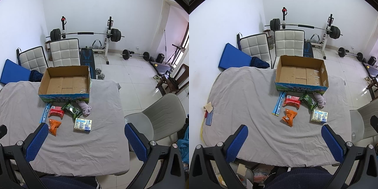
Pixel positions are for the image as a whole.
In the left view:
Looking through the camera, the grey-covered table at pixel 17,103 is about 66.1 cm away.
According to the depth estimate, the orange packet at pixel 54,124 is 58.9 cm from the camera.
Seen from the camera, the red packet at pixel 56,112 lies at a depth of 64.9 cm.
